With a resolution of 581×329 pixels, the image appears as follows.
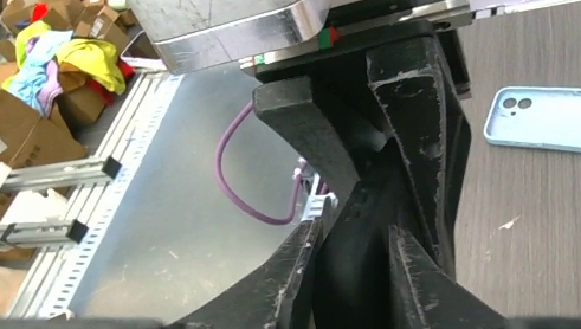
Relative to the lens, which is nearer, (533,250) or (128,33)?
(533,250)

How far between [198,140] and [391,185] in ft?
2.180

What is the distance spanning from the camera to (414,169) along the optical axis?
0.616ft

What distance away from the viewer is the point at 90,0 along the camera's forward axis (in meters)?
3.189

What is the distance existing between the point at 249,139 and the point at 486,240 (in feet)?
1.278

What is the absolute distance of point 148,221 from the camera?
0.755 metres

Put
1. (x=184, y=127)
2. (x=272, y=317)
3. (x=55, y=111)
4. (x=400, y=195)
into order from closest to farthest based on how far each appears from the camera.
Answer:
(x=272, y=317) < (x=400, y=195) < (x=184, y=127) < (x=55, y=111)

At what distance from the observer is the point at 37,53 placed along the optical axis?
2.649 metres

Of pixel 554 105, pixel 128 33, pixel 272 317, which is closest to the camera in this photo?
pixel 272 317

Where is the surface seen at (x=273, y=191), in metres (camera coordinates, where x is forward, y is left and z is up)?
(0.670, 0.019, -0.035)

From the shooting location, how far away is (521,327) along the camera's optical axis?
37 mm

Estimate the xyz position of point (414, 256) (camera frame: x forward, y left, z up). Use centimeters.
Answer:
(11.1, -2.8, -2.0)

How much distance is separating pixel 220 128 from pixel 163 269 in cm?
23.1

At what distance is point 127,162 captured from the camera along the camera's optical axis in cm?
87.0

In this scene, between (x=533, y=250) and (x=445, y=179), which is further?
(x=533, y=250)

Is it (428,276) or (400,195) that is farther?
(400,195)

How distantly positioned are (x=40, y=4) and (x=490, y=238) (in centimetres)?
298.1

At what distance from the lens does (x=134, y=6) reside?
0.119 meters

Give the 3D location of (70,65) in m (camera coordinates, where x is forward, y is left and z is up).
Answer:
(2.633, 1.040, 0.472)

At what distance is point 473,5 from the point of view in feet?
2.404

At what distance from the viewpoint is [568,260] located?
1.408 feet

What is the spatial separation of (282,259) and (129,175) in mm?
771

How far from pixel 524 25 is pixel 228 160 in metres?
0.441
